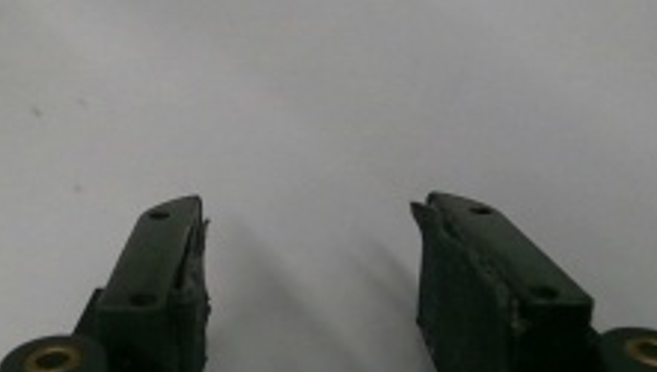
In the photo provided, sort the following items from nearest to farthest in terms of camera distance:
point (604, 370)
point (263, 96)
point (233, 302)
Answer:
point (604, 370), point (233, 302), point (263, 96)

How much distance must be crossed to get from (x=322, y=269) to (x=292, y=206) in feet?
0.046

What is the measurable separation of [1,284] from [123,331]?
64mm

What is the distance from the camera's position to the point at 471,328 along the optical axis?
0.082m

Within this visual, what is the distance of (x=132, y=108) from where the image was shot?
0.449ft

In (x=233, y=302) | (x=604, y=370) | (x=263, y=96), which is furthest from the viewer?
(x=263, y=96)

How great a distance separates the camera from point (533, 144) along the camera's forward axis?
13.5cm

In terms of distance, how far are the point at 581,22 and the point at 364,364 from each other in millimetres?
90

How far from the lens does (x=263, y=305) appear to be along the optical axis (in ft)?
0.388

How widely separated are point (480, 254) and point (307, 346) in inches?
1.78

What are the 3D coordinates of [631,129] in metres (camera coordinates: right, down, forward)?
(0.060, -0.011, 0.137)

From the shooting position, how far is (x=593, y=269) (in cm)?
12.3

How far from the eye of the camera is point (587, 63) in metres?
0.143

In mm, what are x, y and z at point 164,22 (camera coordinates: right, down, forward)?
(-38, -38, 147)

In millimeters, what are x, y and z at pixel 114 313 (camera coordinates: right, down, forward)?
(-24, 14, 69)

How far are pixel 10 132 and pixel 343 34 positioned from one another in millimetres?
76

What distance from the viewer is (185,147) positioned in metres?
0.133

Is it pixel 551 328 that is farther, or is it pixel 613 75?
pixel 613 75

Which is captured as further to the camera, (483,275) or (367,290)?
(367,290)

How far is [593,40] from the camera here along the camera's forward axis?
5.75 inches

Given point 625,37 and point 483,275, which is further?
point 625,37

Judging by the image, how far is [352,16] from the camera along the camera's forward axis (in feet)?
0.487

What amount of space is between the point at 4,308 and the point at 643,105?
13.3 cm
